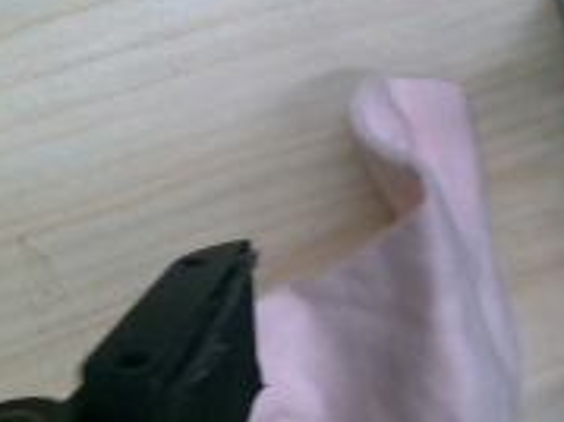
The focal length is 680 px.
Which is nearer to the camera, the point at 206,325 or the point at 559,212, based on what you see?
the point at 206,325

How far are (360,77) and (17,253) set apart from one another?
105mm

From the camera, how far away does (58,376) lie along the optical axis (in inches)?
7.64

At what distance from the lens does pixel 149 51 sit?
0.198 m

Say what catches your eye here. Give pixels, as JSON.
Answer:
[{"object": "limp pink cotton sock", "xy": [398, 398]}]

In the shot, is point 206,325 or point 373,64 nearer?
point 206,325

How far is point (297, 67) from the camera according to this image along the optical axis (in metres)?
0.196

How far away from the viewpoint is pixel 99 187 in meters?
0.196

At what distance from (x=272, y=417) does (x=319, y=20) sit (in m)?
0.112

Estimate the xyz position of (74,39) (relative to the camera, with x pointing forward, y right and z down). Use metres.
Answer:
(0.199, -0.054, -0.046)

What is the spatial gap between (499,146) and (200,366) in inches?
5.51

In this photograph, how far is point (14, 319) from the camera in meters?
0.195

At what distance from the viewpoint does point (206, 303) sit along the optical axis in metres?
0.086

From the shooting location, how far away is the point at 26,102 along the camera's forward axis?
0.650 feet

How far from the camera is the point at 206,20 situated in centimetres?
19.8

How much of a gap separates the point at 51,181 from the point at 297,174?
6.6 cm

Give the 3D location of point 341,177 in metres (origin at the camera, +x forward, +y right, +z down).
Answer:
(0.194, 0.018, -0.009)
